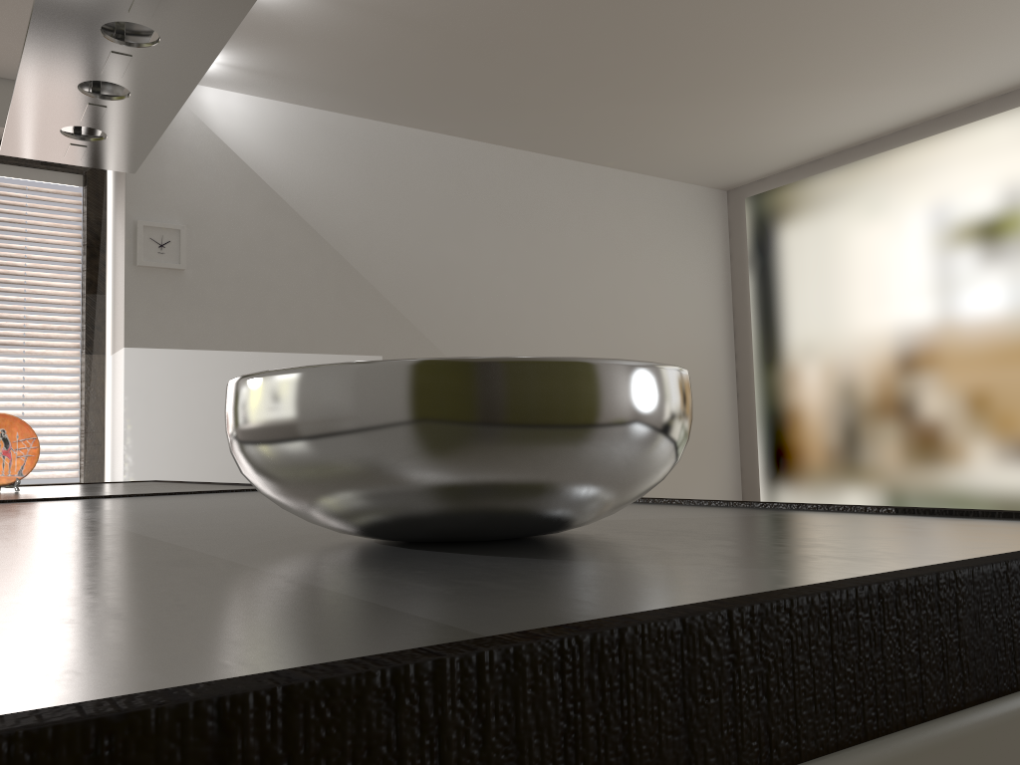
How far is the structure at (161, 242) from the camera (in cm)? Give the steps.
Opposite edges: (137, 245), (185, 245)
Actual size ≈ 19.3 cm
Apparent size = 185 - 137 = 48 px
Focal length ≈ 880 px
Depth = focal length × actual size / apparent size = 880 × 19.3 / 48 = 353.8 cm
